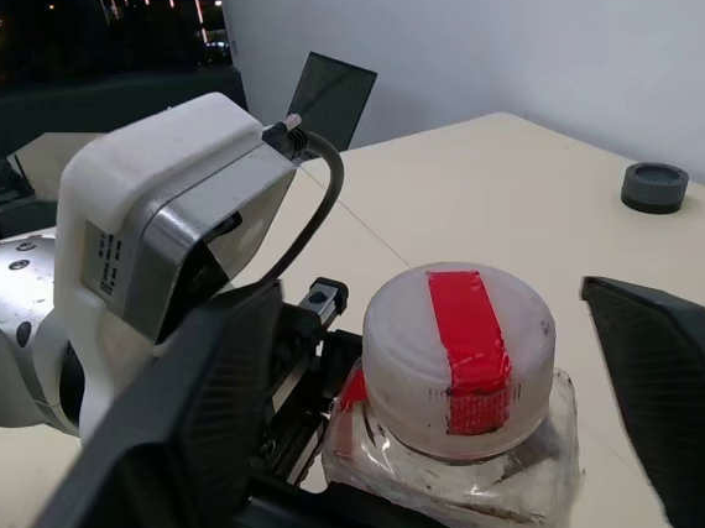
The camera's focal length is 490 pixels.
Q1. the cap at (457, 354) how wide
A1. 3.1 cm

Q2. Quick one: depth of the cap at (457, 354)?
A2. 7.5 cm

